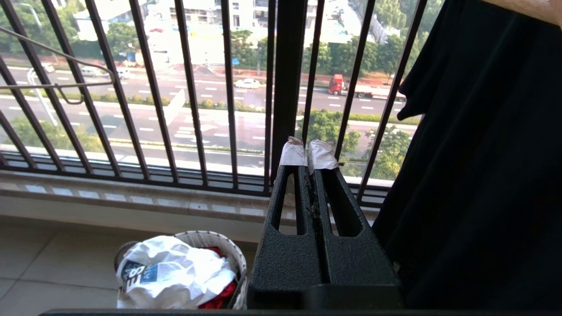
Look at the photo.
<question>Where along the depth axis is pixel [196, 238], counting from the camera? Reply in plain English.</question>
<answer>About 101.4 centimeters.</answer>
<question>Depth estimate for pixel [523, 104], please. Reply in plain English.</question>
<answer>Approximately 35.9 centimeters.</answer>
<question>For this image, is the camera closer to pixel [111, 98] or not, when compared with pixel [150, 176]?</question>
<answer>yes</answer>
